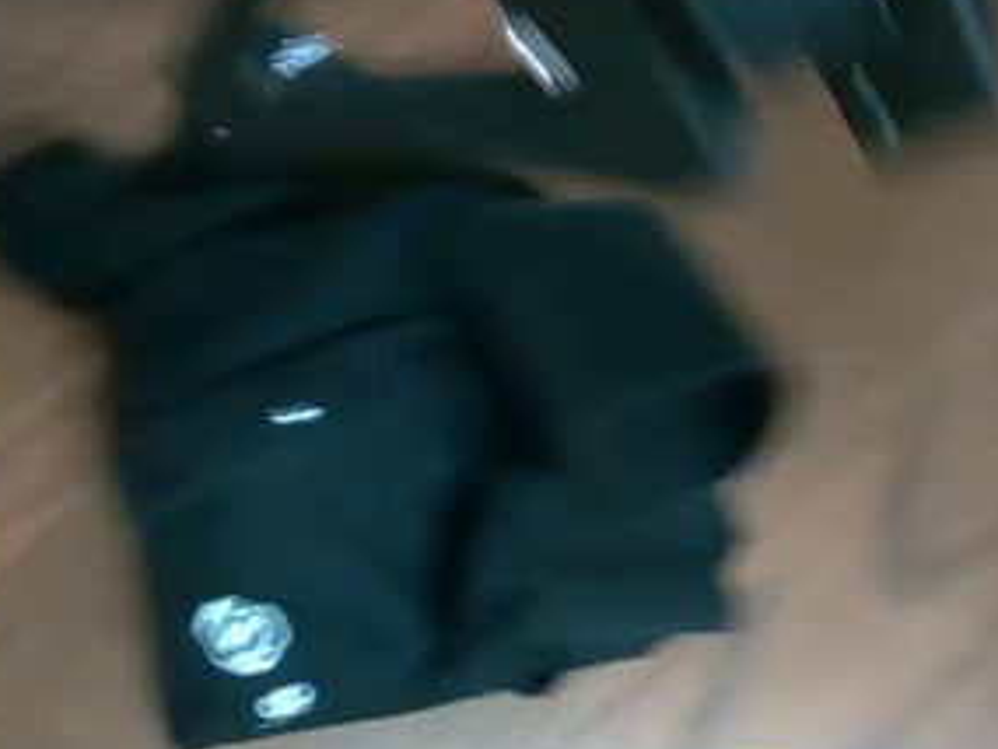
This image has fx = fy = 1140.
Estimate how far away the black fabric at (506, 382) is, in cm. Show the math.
True span ≈ 17.1 cm
Edges: (117, 450), (748, 340)
Apparent span = sqrt((748 - 117)^2 + (450 - 340)^2) = 641 px
Distance from the camera = focal length * true span / apparent span = 1140 * 17.1 / 641 = 30.4 cm
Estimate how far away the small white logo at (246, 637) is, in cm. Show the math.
True span ≈ 2.6 cm
Edges: (195, 626), (287, 646)
Apparent span = sqrt((287 - 195)^2 + (646 - 626)^2) = 94 px
Distance from the camera = focal length * true span / apparent span = 1140 * 2.6 / 94 = 31.5 cm
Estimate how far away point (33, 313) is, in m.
0.380
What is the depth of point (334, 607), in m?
0.320
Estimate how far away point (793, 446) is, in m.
0.386
